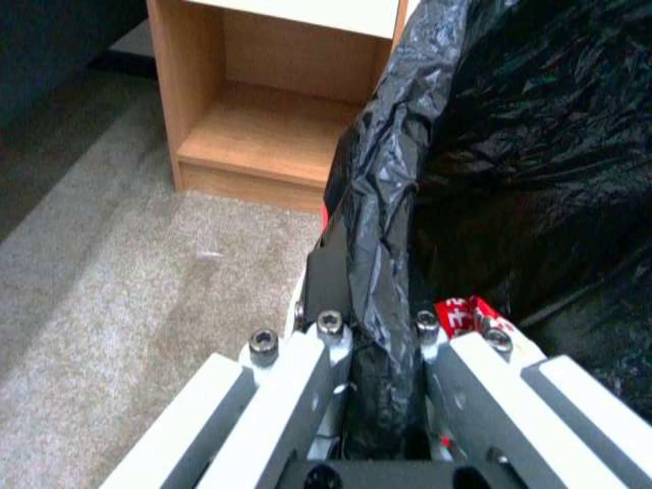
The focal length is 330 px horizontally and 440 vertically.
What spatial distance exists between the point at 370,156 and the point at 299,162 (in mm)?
572

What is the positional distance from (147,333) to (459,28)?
19.75 inches

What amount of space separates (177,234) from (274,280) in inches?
7.72

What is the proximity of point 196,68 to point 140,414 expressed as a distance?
1.653 feet

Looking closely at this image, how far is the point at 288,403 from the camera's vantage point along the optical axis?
72 millimetres

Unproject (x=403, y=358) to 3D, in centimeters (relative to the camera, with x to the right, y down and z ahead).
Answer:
(2.1, 2.3, 8.9)

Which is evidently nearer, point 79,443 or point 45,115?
point 79,443

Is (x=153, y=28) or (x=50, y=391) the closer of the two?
(x=50, y=391)

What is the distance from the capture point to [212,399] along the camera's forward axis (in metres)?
0.074

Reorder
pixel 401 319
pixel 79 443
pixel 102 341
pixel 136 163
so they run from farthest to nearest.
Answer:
pixel 136 163 > pixel 102 341 > pixel 79 443 > pixel 401 319

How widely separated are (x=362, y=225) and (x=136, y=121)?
880 mm

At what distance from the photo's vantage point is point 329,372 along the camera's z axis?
91 mm

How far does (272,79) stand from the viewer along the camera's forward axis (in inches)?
33.84

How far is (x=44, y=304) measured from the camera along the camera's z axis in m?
0.490

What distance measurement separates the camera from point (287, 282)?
572 mm

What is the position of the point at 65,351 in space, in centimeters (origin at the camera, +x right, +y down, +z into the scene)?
(-35.6, 11.2, 45.1)

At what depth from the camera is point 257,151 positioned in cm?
67.6

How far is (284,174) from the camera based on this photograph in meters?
0.643

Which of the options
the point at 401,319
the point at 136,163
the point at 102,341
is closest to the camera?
the point at 401,319

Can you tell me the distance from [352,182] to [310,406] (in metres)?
0.056

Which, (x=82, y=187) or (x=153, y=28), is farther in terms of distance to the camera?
(x=82, y=187)

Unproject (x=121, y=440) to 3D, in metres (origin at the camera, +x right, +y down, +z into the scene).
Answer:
(-0.245, 0.179, 0.396)

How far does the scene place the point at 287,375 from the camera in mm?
78
